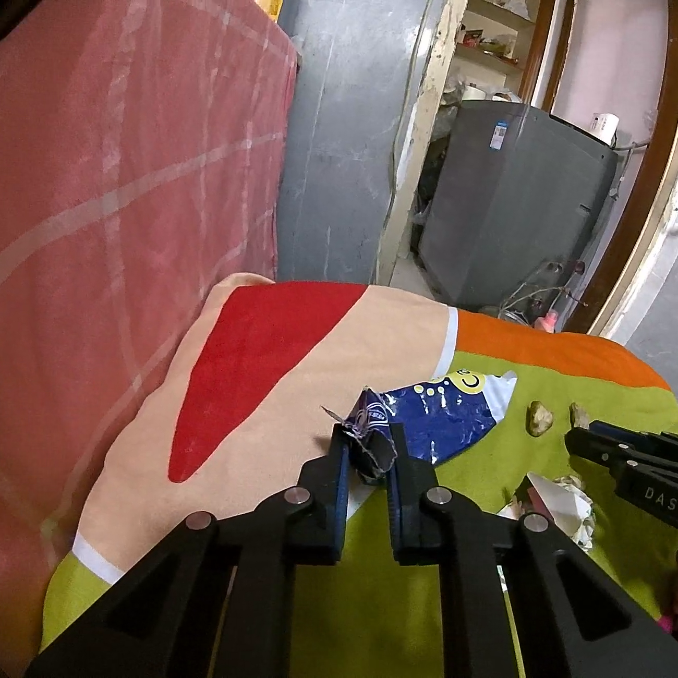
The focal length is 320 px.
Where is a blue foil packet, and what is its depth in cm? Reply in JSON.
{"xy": [447, 413], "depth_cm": 15.3}
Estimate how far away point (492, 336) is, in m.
0.24
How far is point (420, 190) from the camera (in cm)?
141.3
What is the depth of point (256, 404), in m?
0.14
